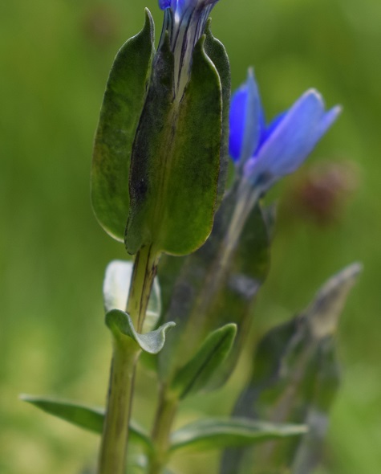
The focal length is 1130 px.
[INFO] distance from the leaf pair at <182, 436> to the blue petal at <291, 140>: 3.2 cm
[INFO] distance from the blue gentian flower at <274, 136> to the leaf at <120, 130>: 2.0 cm
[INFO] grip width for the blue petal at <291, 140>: 0.4 cm
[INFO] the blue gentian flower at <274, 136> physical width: 1.1 cm
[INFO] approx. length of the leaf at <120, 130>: 1.8 cm
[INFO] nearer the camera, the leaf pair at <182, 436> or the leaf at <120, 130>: The leaf
